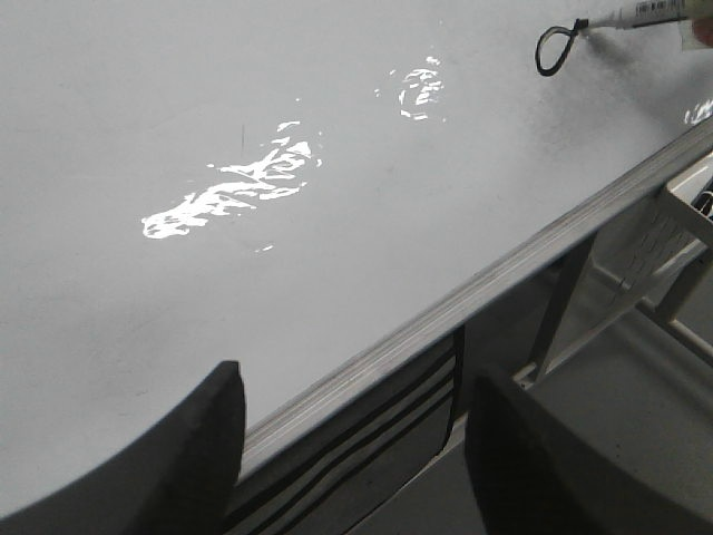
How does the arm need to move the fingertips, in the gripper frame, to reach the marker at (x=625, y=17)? Right by 17.3 cm, up by 8.4 cm and forward by 27.9 cm
